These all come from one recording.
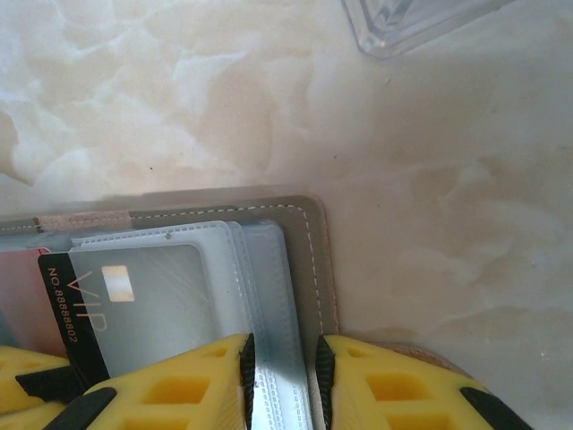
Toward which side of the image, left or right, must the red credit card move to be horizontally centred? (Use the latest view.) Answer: Right
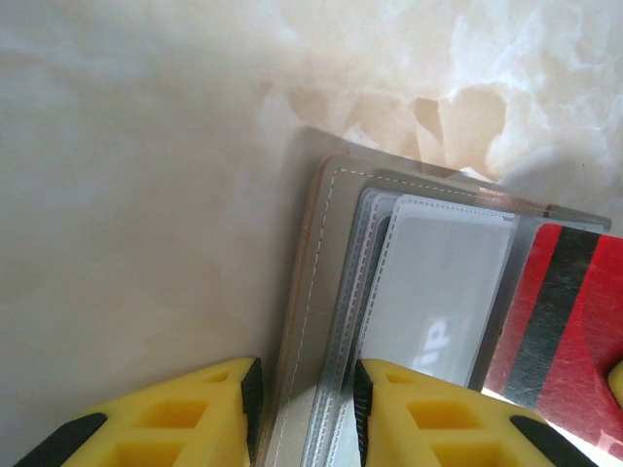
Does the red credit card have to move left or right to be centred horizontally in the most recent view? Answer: Left
